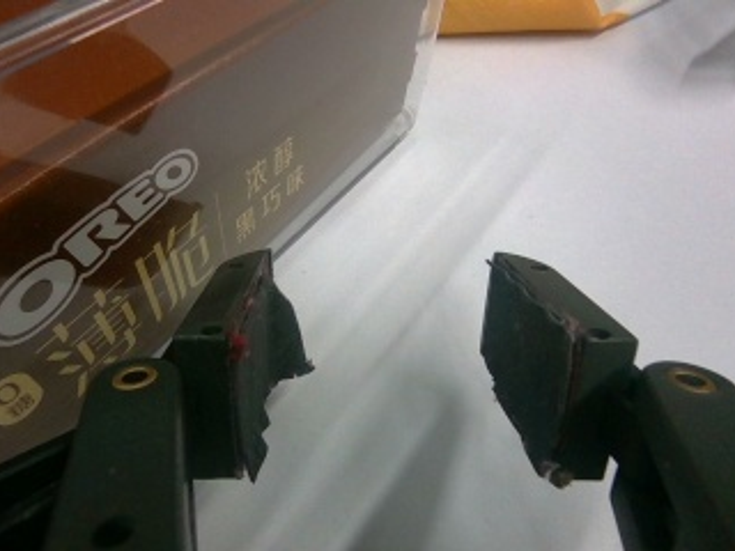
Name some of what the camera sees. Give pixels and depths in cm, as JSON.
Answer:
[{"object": "brown Oreo box", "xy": [81, 173], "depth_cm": 6.7}]

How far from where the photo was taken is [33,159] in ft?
0.199

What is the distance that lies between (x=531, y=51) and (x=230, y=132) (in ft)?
0.535

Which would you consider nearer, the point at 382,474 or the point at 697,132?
the point at 382,474

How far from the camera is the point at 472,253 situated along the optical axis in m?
0.144

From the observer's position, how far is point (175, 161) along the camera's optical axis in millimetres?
82

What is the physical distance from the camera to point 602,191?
0.165m

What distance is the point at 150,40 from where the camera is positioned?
6.8 centimetres

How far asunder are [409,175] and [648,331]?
0.263 feet

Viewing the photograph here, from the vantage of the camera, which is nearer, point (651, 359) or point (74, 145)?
point (74, 145)

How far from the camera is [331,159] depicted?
13.3 cm

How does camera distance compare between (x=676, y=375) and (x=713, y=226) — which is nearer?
(x=676, y=375)

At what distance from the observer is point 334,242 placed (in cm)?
14.0

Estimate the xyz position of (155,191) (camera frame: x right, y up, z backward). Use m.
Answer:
(-0.036, 0.014, -0.081)

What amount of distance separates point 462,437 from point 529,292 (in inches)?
1.88

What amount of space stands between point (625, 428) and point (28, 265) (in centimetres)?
8.5

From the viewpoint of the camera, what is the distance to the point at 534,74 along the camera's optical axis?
0.199 metres

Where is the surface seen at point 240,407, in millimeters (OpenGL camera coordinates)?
(-17, -17, -64)
